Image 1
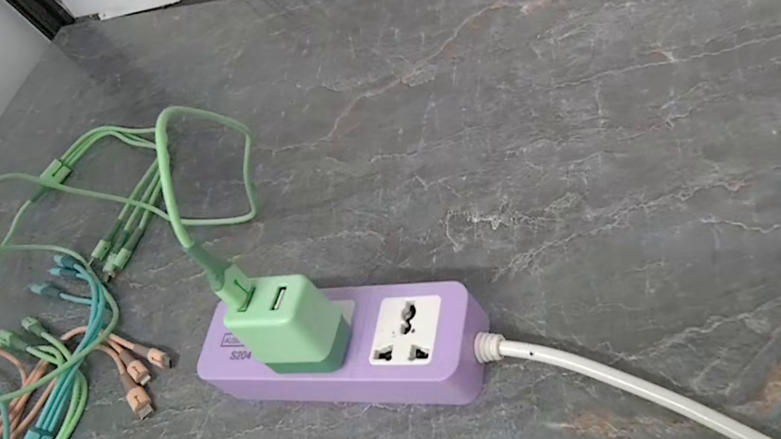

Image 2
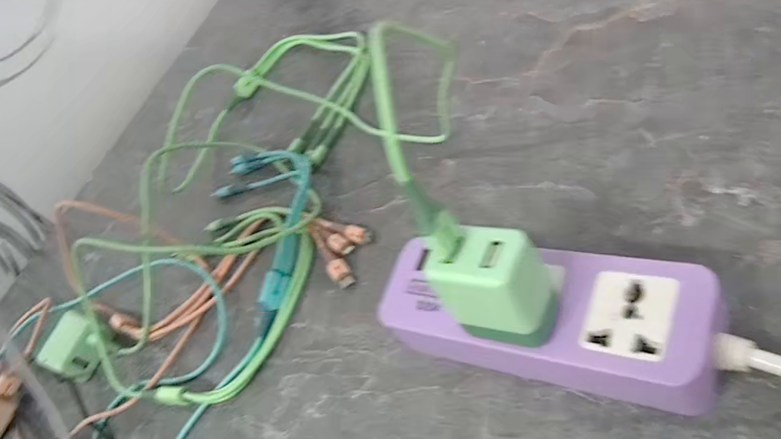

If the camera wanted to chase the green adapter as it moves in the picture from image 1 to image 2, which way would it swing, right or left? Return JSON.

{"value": "right"}

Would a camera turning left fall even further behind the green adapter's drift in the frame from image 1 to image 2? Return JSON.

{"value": "yes"}

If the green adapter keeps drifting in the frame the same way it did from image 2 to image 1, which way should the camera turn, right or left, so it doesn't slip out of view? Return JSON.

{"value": "left"}

